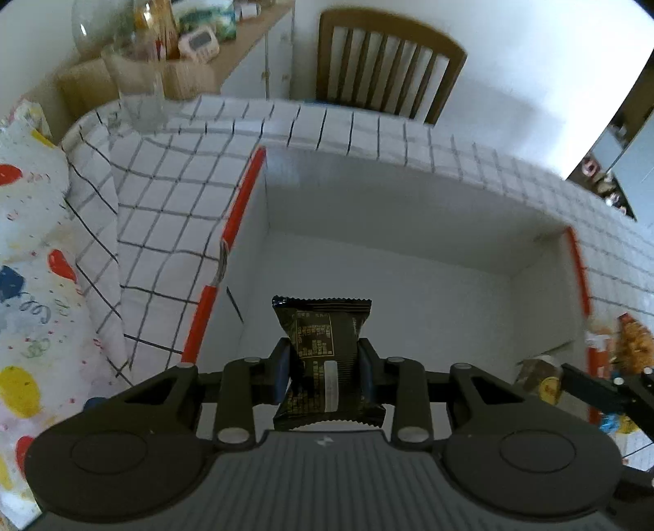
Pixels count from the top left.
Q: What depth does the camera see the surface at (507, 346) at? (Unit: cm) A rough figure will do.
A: 25 cm
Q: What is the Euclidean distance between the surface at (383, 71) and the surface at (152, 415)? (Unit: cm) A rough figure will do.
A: 102 cm
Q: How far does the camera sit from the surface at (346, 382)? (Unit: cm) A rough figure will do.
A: 12 cm
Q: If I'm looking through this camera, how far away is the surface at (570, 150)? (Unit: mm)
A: 891 mm
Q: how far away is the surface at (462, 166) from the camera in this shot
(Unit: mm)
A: 361 mm
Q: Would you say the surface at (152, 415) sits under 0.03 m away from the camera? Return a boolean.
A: False
